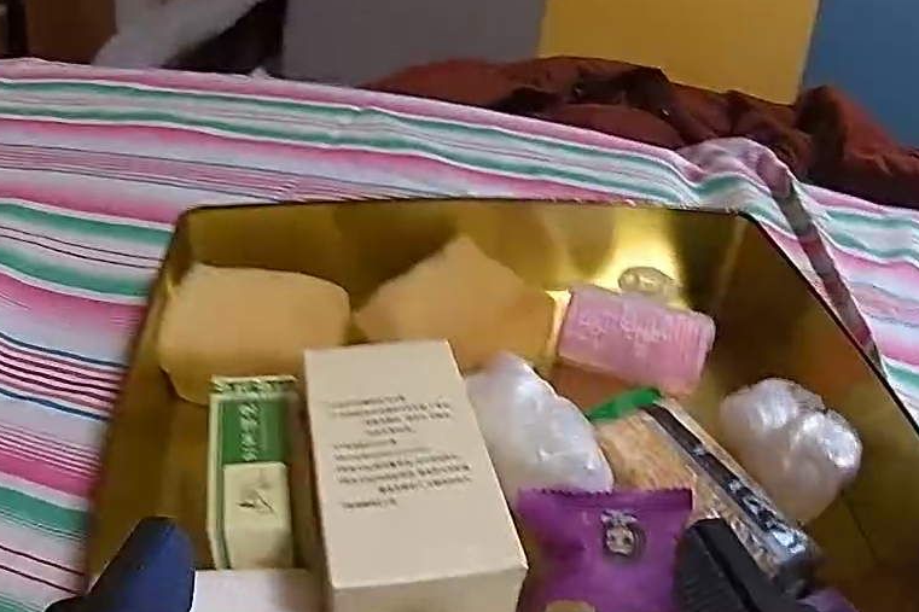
If you swept your gaze across the photo from one side edge to the other, which edge, right or left, should you start from to reach the pink roll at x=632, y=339 as early as possible?
a. left b. right
Answer:
b
From the camera's view, would pushing the pink roll on its left side make it slide toward the yellow sponge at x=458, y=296?
a. no b. yes
Answer:
a
